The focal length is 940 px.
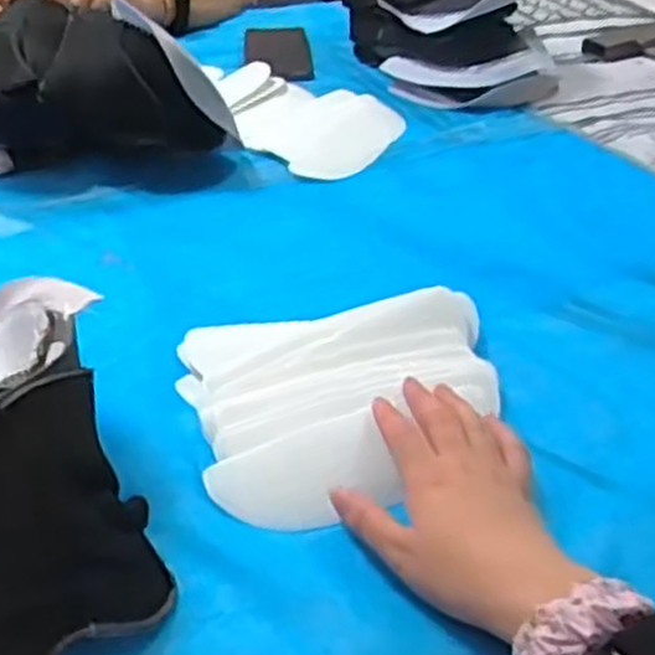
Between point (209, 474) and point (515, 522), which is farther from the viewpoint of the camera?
point (209, 474)

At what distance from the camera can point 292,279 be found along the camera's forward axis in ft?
2.260

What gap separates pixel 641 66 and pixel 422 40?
0.243 m

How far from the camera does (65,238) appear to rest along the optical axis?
73.5 centimetres

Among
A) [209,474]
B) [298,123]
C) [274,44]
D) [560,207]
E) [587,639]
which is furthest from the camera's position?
[274,44]

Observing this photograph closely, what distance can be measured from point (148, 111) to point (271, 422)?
39.5cm

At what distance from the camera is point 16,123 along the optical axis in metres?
0.793

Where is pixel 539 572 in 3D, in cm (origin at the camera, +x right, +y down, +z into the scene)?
(9.5, 11.0, 42.2)

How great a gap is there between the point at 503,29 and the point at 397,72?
0.118 meters

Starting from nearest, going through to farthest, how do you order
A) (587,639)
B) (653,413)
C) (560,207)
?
(587,639)
(653,413)
(560,207)

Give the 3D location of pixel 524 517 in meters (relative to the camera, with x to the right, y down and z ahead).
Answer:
(0.097, 0.094, 0.464)

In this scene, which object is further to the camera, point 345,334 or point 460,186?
point 460,186

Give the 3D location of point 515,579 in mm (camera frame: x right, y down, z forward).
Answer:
(84, 112, 417)

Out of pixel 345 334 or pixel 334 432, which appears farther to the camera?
pixel 345 334

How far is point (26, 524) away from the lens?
389 millimetres

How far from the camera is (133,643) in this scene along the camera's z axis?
1.428ft

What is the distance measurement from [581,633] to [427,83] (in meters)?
0.713

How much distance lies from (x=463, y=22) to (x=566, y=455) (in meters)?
0.578

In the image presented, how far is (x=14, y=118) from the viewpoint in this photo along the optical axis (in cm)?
79.0

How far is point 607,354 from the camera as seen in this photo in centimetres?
62.8

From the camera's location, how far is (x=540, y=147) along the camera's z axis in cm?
87.9

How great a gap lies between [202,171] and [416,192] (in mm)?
197

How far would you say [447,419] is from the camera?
20.50 inches
